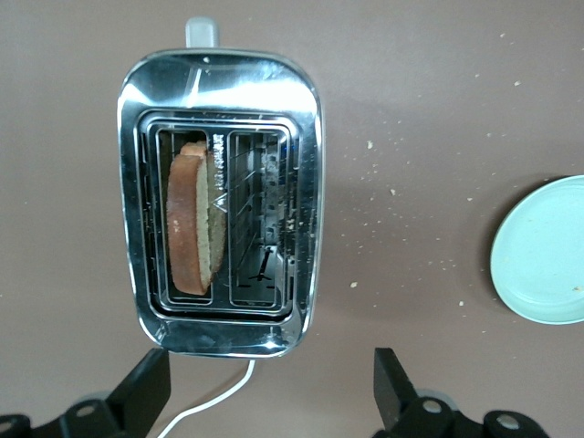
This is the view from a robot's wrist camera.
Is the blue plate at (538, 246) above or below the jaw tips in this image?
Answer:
Above.
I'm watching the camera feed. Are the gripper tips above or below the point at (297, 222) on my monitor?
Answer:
Below.
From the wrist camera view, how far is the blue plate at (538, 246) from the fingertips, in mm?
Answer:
Roughly 439 mm.
